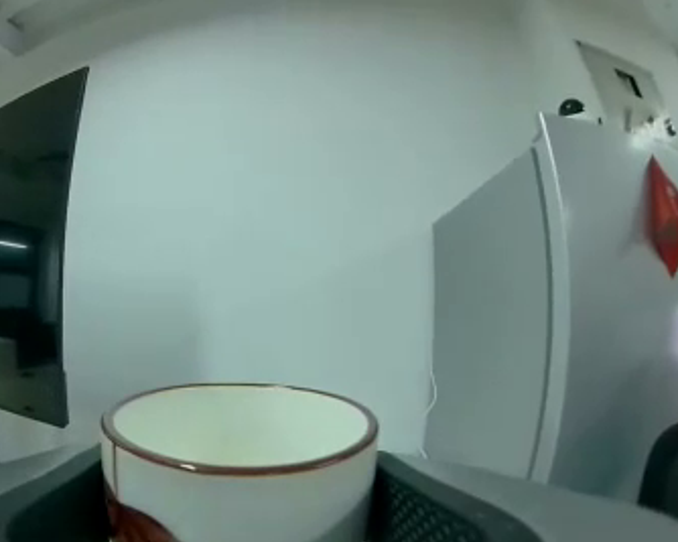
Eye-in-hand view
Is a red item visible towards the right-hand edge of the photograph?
Yes, it is.
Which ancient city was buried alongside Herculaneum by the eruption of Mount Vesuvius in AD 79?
The ancient city of Pompeii was buried by that eruption.
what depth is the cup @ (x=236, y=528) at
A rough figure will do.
Roughly 2 inches
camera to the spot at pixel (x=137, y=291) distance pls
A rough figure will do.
Roughly 34 inches
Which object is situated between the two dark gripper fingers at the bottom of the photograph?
A white cup with a brown rim is situated between the gripper fingers.
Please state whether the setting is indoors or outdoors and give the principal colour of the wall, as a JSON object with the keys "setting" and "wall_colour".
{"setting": "indoors", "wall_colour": "white"}
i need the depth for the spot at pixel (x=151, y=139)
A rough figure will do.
Roughly 37 inches
